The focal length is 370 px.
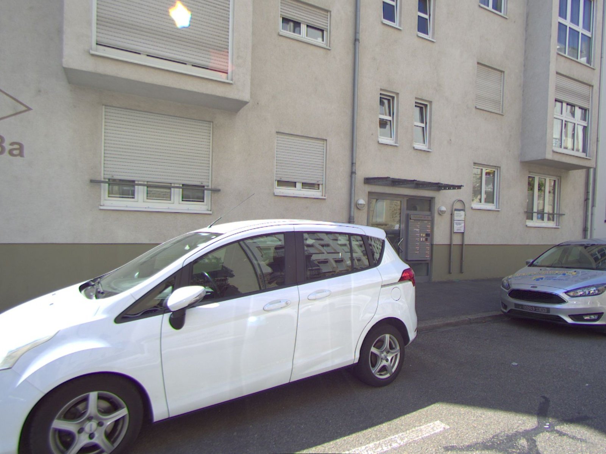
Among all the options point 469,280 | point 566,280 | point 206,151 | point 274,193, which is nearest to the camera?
point 566,280

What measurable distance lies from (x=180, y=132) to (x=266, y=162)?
1.73 meters

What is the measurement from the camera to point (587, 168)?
13.3 metres

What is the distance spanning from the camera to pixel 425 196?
9918mm

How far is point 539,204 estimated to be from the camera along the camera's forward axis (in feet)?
40.3

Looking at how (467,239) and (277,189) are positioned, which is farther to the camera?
(467,239)

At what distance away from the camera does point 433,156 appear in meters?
9.84

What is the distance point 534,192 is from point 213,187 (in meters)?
10.8

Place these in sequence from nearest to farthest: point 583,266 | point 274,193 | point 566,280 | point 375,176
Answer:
point 566,280 < point 583,266 < point 274,193 < point 375,176

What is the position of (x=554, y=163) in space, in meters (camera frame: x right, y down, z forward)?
(8.16, -1.99, 11.80)

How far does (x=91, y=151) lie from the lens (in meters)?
6.36

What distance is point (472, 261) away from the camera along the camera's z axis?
10.7 meters

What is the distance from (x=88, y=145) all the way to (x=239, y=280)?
4.09m

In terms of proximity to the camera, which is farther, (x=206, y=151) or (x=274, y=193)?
(x=274, y=193)

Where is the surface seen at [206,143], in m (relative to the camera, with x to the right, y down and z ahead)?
(-1.84, -1.54, 7.23)

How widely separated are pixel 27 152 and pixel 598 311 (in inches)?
351

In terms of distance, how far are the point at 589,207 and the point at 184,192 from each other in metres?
14.2

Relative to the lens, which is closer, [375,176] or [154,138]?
[154,138]

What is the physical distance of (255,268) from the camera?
3.94m

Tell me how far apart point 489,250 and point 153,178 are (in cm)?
942

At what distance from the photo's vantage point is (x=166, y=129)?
6.91 metres

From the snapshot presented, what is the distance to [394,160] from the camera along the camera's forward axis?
9232 mm

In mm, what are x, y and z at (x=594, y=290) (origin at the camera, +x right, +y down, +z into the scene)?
(4328, 909, 5360)
